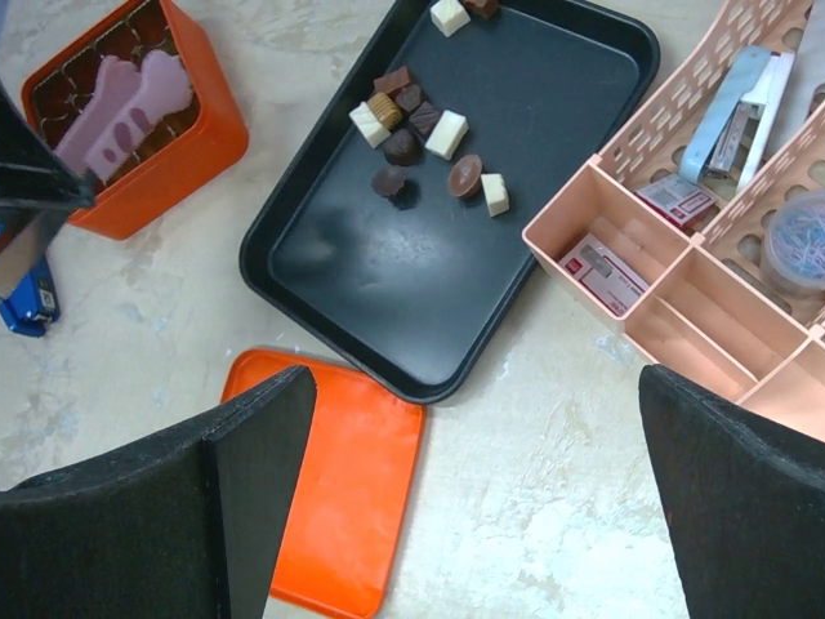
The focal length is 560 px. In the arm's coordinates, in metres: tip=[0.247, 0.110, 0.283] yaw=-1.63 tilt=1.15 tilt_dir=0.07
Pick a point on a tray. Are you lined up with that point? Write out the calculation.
Tray: at (420, 329)
Going straight down, the gripper lands at: (587, 424)
Error right in the picture ≈ -0.130 m
Error up in the picture ≈ 0.077 m
Picture right, in the arm's axes = (cos(yaw), sin(yaw)) = (cos(-1.63), sin(-1.63)) = (-0.059, -0.998)
Picture up, in the arm's axes = (-sin(yaw), cos(yaw)) = (0.998, -0.059)
Move = error right · picture right + error up · picture up = -0.130 · (-0.059, -0.998) + 0.077 · (0.998, -0.059) = (0.085, 0.125) m
New position = tip + move = (0.247, 0.110) + (0.085, 0.125) = (0.332, 0.235) m
Distance to move = √(0.085² + 0.125²) = 0.151 m
Lined up (within 0.02 m)? 0.151 ≥ 0.02, so no
